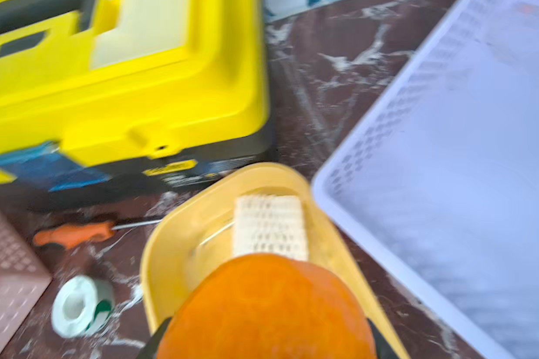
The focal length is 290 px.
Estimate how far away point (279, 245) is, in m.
0.26
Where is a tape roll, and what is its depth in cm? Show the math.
Position in the image: (84, 302)
Edge pixels: (54, 301), (108, 316)
Apparent size = √((108 - 54)² + (316 - 301)²) = 56 px
Actual size ≈ 5.9 cm
Distance from the camera = focal length · actual size / apparent size = 290 · 5.9 / 56 = 30.6 cm
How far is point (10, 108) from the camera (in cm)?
19.9
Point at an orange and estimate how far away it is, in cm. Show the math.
Position in the image: (267, 355)
Edge pixels: (160, 342), (374, 342)
Apparent size = 374 - 160 = 214 px
Actual size ≈ 5.2 cm
Distance from the camera = focal length · actual size / apparent size = 290 · 5.2 / 214 = 7.0 cm
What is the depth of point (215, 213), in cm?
29.5
